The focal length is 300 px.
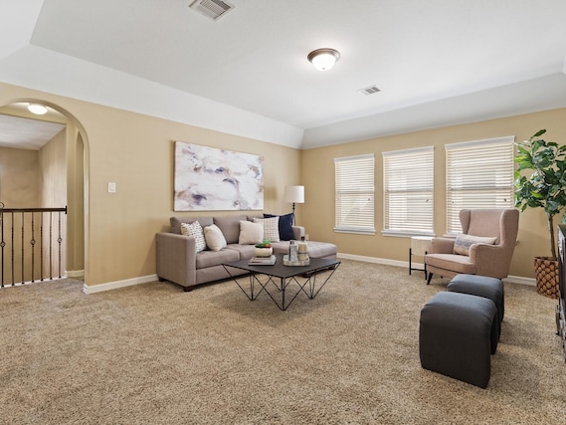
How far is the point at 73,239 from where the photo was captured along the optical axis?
4.81m

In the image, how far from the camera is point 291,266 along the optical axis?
10.6 feet

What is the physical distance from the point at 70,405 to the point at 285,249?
3.08 meters

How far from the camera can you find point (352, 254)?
5883mm

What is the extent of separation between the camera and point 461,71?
355cm

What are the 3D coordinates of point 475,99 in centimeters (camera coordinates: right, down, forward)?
(275, -161, 419)

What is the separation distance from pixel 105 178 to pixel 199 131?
1.59 m

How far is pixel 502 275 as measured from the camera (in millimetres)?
3479

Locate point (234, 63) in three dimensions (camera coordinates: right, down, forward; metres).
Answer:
(-0.56, -1.71, 3.46)

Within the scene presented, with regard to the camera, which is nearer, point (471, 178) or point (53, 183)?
point (471, 178)

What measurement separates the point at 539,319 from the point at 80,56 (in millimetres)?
5367

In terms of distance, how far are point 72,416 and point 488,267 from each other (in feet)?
13.1

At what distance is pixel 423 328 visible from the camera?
6.38ft

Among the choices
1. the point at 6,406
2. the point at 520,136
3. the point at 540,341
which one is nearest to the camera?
the point at 6,406

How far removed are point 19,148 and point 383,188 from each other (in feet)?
28.2

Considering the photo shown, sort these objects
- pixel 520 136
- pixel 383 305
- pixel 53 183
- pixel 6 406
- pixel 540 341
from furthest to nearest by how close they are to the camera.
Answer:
pixel 53 183, pixel 520 136, pixel 383 305, pixel 540 341, pixel 6 406

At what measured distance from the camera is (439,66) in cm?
343

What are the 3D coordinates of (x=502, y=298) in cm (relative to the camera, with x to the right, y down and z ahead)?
(193, 75, 257)

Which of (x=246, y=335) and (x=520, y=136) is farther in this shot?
(x=520, y=136)

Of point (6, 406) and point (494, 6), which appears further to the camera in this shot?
point (494, 6)

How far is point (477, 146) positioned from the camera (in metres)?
4.40

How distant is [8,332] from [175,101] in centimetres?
324

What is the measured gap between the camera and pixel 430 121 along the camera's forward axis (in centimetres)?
475
